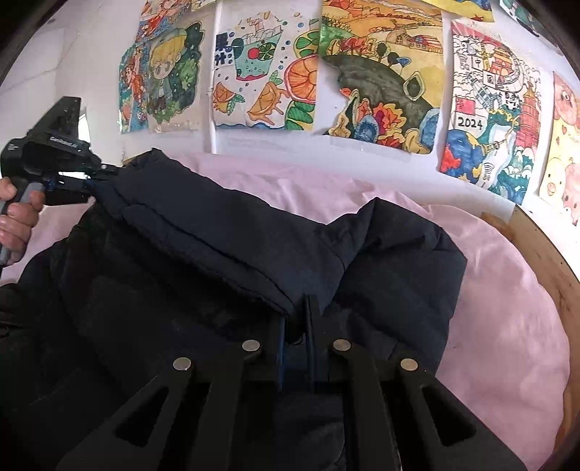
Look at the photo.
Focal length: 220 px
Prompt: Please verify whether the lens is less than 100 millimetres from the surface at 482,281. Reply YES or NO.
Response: NO

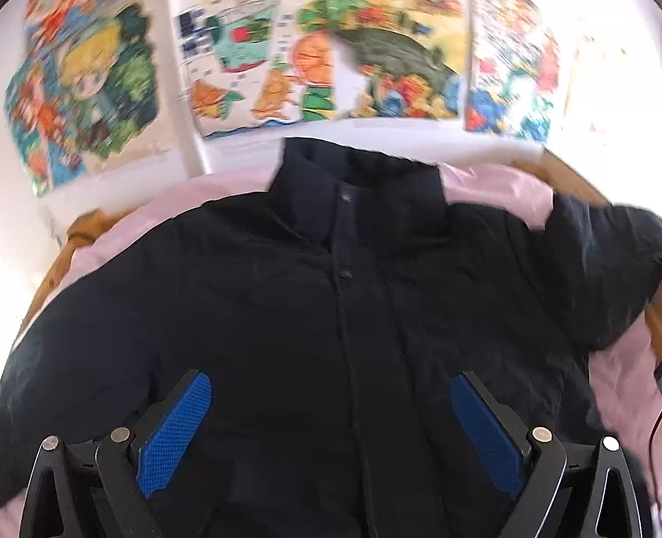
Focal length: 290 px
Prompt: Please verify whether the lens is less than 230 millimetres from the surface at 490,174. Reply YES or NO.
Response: NO

